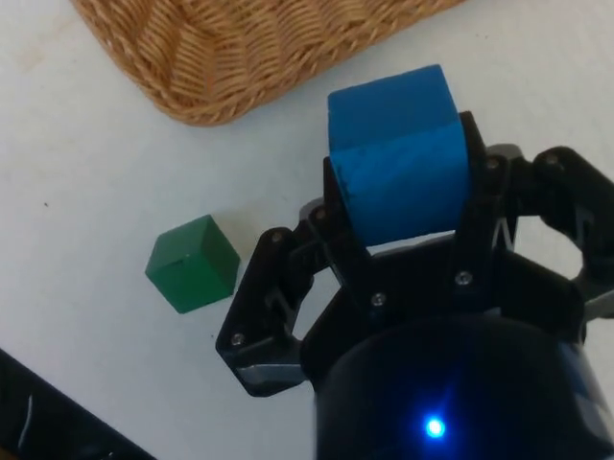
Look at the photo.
Can you estimate how wide the green block actually is?
[A] 42 mm [B] 71 mm
Answer:
B
